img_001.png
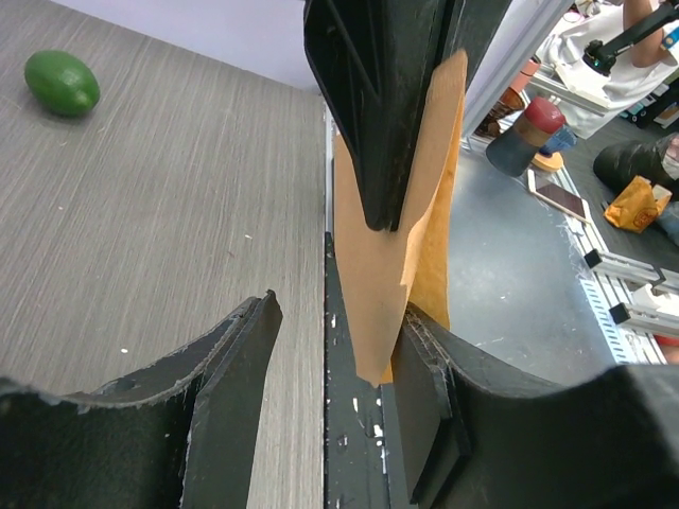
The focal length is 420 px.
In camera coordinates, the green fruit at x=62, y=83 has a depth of 456 millimeters.
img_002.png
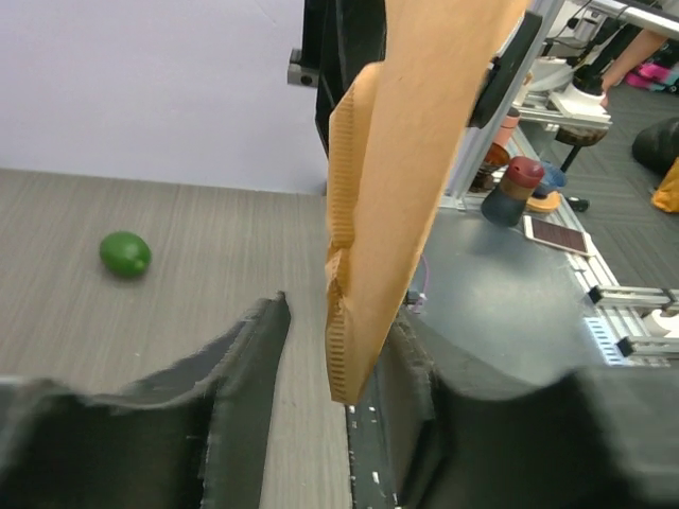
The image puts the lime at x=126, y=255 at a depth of 625 millimeters.
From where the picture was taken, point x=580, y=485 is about 35 millimeters away.
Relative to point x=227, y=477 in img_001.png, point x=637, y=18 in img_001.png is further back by 993 millimeters.
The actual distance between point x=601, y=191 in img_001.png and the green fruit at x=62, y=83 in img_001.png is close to 3346 millimeters.
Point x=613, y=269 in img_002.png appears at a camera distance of 2172 millimeters.
